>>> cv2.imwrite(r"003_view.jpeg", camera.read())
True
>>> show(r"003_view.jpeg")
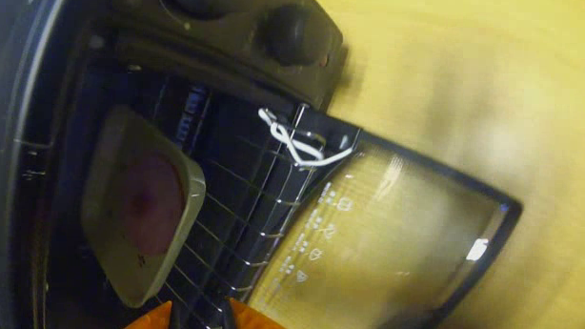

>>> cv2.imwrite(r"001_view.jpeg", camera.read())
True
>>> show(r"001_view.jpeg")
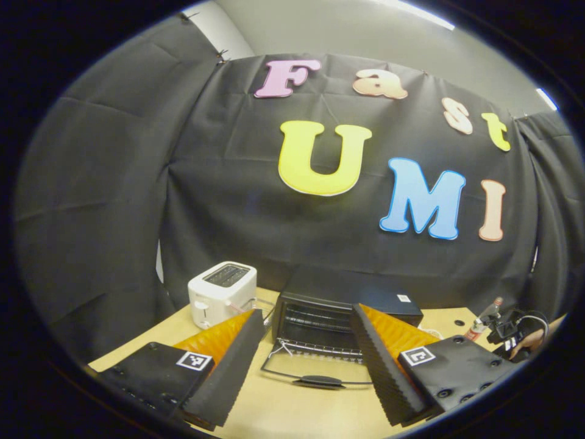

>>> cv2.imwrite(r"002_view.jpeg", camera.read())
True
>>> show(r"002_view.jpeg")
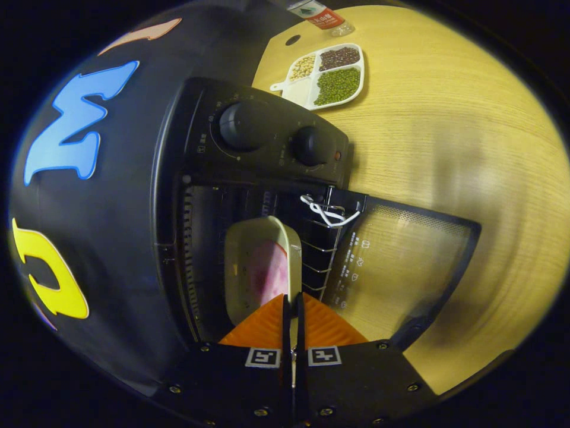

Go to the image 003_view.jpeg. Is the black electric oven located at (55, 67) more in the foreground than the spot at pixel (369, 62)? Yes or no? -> Yes.
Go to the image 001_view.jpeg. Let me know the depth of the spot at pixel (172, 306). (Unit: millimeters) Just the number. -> 795
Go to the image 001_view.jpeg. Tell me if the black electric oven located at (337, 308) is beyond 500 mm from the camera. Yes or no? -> No.
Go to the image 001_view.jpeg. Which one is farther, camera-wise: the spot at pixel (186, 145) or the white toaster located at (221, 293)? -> spot at pixel (186, 145)
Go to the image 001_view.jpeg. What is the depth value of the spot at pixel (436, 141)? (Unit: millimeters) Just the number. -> 587
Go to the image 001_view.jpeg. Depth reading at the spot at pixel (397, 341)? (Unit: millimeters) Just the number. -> 75
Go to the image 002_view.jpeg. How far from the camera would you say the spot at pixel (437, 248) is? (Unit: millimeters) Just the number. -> 141
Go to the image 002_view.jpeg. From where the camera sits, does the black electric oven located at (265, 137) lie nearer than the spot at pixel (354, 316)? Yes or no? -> Yes.
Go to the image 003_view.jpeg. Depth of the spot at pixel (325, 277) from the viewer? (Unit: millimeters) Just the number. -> 222
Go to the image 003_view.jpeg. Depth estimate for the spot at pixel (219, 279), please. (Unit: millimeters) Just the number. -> 202
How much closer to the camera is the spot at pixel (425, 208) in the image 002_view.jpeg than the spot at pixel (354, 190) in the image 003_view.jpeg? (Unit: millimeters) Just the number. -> 68
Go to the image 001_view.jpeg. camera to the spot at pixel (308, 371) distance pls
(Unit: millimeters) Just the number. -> 323
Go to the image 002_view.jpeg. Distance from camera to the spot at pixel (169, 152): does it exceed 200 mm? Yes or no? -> No.
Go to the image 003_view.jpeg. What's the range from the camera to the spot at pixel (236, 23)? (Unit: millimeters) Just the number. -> 119
